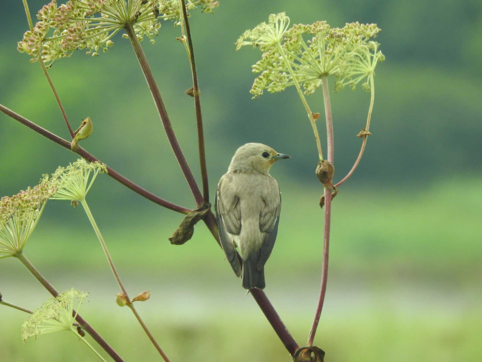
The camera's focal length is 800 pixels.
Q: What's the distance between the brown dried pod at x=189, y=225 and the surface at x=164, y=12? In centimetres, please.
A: 20.6 centimetres
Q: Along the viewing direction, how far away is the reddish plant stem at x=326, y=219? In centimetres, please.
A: 71.5 centimetres
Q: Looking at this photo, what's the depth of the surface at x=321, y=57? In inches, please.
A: 29.8 inches
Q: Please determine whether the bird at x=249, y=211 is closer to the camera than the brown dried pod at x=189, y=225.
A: no
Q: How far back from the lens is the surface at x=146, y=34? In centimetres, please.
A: 79.1 centimetres
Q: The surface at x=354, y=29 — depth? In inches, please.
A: 29.8 inches
